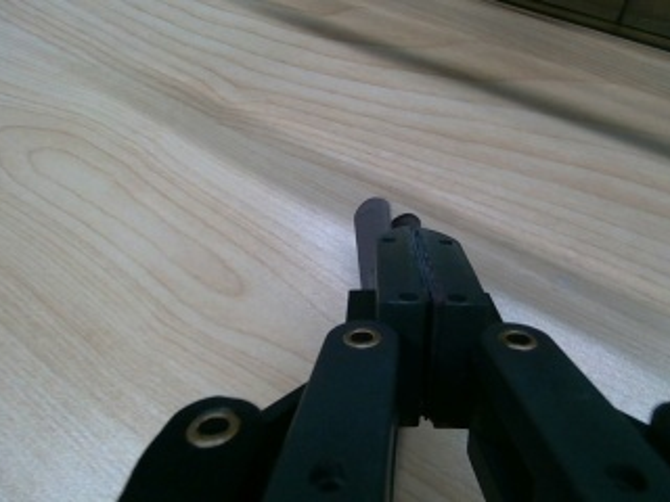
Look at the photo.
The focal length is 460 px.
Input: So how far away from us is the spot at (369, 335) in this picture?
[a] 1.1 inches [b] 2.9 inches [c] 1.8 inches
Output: b
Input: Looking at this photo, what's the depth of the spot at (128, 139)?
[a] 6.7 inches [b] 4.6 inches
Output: a
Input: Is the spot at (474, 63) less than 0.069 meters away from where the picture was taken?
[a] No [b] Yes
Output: a
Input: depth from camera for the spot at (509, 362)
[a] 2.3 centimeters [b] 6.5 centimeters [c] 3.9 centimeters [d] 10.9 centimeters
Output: b
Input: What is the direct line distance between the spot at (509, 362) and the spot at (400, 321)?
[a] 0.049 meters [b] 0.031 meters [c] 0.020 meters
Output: c
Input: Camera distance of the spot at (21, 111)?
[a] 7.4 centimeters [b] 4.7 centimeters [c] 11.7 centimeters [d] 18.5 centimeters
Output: d
